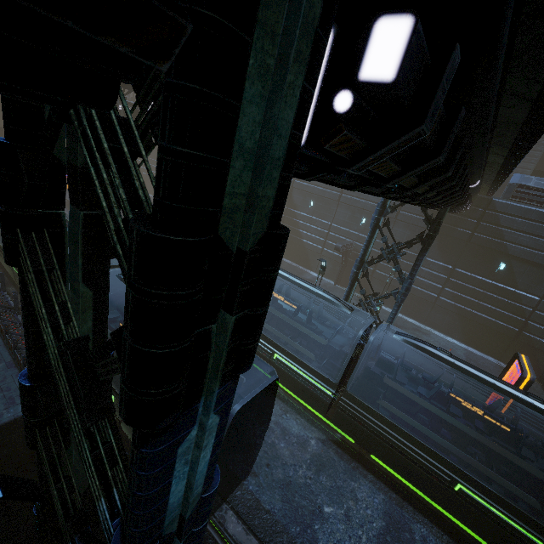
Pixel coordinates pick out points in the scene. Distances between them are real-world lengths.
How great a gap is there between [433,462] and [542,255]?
1909 cm

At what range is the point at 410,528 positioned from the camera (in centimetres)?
1037

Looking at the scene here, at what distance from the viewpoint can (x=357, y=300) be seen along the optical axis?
88.6 feet

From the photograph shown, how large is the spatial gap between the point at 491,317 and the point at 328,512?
68.6 feet

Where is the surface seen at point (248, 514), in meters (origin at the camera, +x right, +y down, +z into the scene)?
(-0.82, 8.46, 9.48)

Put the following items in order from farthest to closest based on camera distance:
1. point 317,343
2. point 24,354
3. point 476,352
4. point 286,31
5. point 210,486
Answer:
point 476,352
point 317,343
point 24,354
point 210,486
point 286,31

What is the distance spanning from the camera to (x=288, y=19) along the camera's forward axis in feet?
4.46

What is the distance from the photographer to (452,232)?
75.5 feet

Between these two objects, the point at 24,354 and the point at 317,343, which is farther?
the point at 317,343

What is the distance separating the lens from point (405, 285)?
13242mm

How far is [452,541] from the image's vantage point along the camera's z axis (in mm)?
10297

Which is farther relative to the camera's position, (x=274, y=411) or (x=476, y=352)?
(x=476, y=352)

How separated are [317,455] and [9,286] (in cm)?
2037

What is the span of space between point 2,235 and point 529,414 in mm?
25277

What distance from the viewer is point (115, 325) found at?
385 inches

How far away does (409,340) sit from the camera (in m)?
10.9

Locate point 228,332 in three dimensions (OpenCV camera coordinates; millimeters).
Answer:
(-323, 449, 2008)

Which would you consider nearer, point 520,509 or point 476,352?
point 520,509

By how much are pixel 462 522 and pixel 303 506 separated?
229 inches

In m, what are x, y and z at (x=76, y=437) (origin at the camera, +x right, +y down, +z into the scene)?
(-1.99, 1.68, 2.76)

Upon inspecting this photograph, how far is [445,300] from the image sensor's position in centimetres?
2408

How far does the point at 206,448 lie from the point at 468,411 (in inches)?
480

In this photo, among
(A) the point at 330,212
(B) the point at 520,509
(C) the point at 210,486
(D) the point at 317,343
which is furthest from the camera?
(A) the point at 330,212
